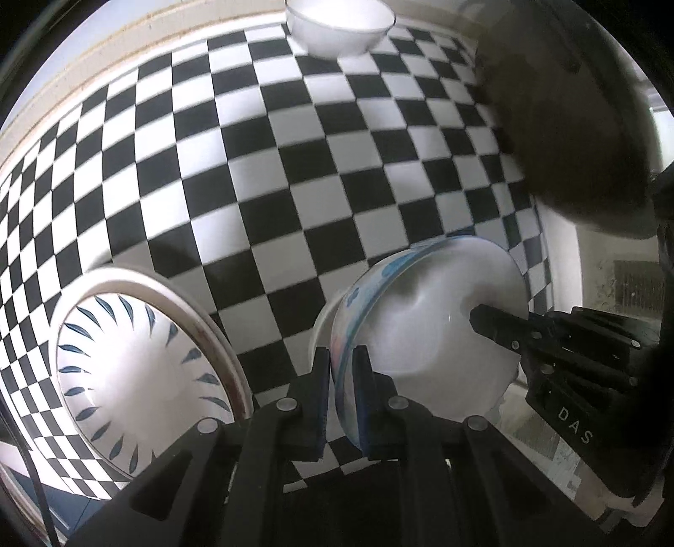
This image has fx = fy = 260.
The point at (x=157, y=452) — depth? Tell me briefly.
Somewhere near 15.4cm.
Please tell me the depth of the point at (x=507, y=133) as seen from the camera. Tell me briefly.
Estimated at 23.5cm.
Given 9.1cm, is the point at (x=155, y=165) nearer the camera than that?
No
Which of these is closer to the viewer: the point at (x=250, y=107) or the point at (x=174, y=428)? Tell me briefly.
That's the point at (x=174, y=428).
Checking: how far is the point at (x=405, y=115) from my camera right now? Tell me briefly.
22.1cm from the camera.
